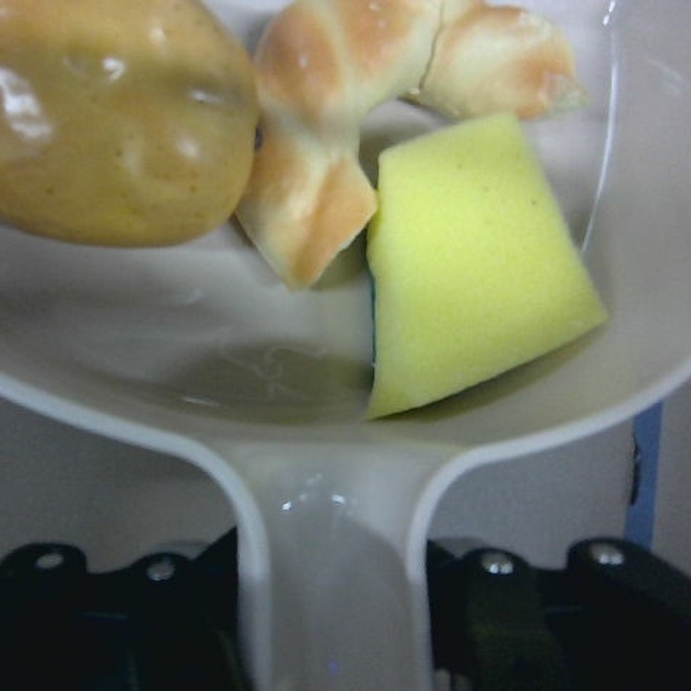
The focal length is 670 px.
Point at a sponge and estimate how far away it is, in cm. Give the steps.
Pixel: (484, 287)
Edges: (396, 145), (492, 377)
Apparent span = √((492 - 396)² + (377 - 145)²) = 251 px
Physical span ≈ 6.6 cm
Distance = focal length · physical span / apparent span = 670 · 6.6 / 251 = 17.6 cm
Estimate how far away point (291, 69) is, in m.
0.172
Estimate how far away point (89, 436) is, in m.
0.193
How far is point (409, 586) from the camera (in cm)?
10.5
